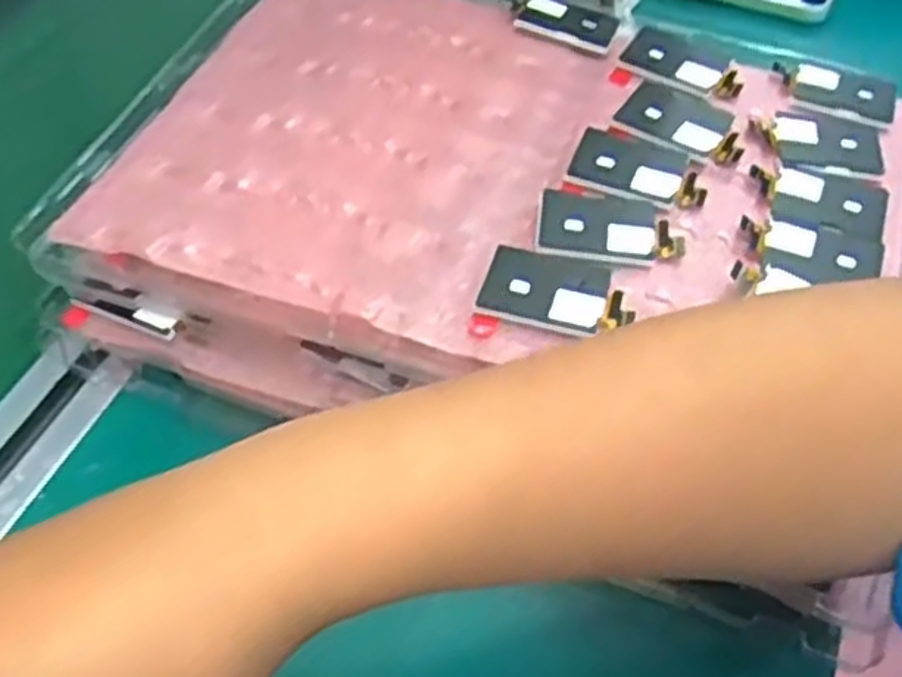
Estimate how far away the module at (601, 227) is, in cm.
38.4
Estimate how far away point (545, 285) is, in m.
0.36
